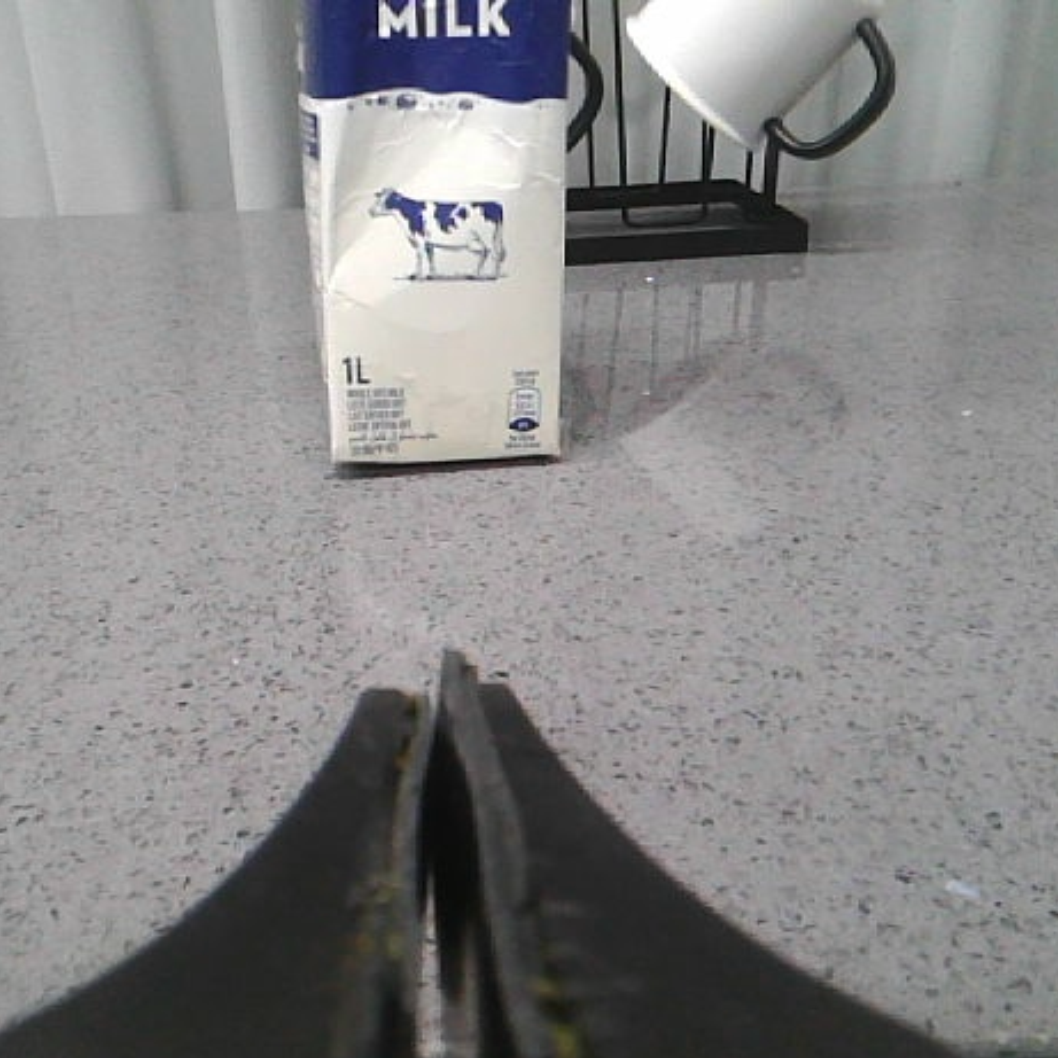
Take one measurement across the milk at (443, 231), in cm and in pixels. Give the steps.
True size: about 7.3 cm
Endpoints: (310, 231), (563, 231)
Size in pixels = 563 - 310 = 253 px
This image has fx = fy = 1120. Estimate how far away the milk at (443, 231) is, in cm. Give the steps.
Distance from the camera = focal length * true size / size in pixels = 1120 * 7.3 / 253 = 32.3 cm
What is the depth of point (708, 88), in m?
0.53
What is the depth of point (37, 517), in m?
0.34
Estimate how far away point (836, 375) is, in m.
0.42
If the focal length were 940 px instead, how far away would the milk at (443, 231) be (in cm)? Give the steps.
Distance from the camera = focal length * true size / size in pixels = 940 * 7.3 / 253 = 27.1 cm
